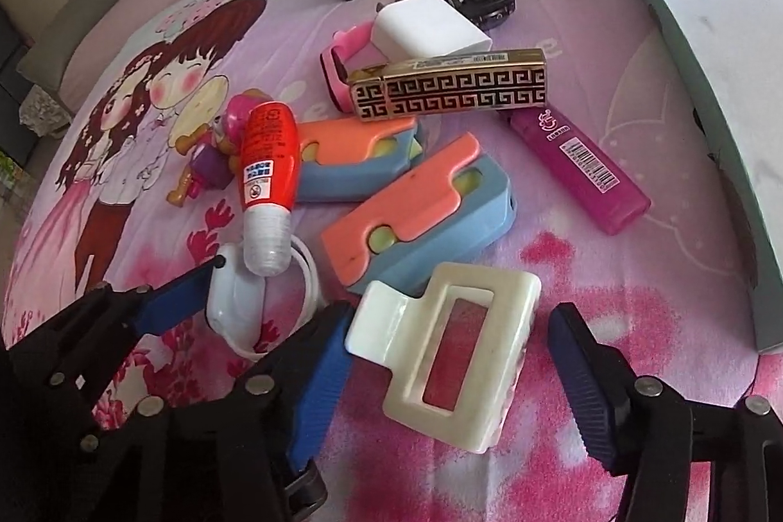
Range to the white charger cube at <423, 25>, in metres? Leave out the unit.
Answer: 0.167
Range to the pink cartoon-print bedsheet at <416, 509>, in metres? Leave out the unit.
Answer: 0.102
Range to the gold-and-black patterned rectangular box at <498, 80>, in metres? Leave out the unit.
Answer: 0.147
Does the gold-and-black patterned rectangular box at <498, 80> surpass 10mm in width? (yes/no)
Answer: yes
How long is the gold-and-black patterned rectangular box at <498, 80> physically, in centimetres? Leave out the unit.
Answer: 7.8
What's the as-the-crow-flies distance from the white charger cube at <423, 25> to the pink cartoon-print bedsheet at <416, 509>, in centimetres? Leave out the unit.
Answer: 19.4
